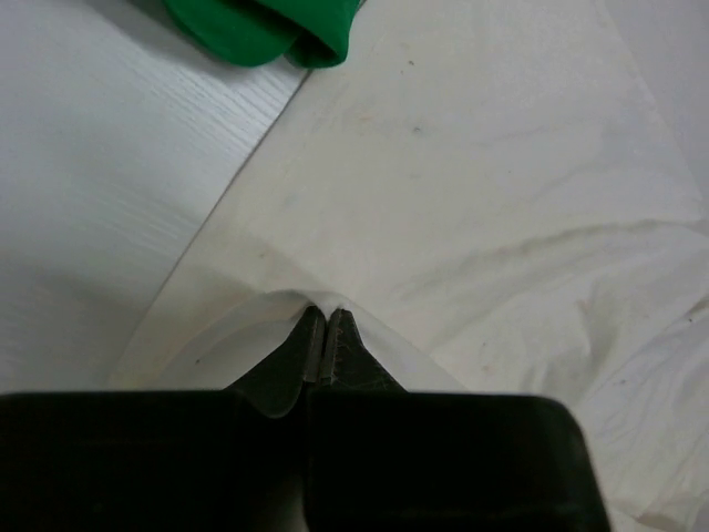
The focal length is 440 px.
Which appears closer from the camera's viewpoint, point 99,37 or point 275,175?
point 99,37

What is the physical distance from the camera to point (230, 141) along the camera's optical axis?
0.20 meters

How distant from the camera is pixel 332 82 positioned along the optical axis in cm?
21.1

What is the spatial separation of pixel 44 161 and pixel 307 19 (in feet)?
0.38

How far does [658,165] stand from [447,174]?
200 millimetres

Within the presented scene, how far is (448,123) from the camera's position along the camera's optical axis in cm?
24.3

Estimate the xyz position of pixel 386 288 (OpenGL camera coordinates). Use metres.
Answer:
(0.023, -0.011, -0.249)

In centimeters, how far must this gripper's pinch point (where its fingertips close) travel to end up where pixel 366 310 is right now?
9.9

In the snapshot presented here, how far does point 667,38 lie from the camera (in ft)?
0.99

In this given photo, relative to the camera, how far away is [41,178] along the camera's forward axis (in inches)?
6.72

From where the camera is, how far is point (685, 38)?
31.1 cm

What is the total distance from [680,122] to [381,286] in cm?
27.8

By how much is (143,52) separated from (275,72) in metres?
0.06

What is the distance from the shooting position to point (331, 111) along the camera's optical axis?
0.21 meters

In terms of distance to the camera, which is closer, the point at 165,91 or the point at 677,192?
the point at 165,91

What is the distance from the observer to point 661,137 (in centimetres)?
32.4

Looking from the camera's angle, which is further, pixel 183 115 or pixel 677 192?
pixel 677 192

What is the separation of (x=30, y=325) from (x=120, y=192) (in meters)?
0.07

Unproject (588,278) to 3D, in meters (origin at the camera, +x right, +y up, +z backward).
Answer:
(0.182, -0.006, -0.323)

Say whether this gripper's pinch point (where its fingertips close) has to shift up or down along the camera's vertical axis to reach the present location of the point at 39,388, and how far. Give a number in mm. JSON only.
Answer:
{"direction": "down", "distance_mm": 34}

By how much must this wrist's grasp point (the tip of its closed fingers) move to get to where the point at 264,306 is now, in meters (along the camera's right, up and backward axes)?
(-0.036, -0.002, -0.070)

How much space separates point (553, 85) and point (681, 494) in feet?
1.59

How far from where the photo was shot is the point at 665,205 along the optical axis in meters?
0.34

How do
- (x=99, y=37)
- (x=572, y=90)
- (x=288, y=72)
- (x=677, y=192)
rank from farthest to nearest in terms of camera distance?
(x=677, y=192), (x=572, y=90), (x=288, y=72), (x=99, y=37)

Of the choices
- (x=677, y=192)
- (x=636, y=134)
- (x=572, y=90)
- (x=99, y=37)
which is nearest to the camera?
(x=99, y=37)

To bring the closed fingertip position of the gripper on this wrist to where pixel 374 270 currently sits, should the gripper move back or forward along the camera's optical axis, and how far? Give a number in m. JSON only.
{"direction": "forward", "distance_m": 0.094}

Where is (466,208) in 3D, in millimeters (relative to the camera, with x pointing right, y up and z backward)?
(73, 37, -261)
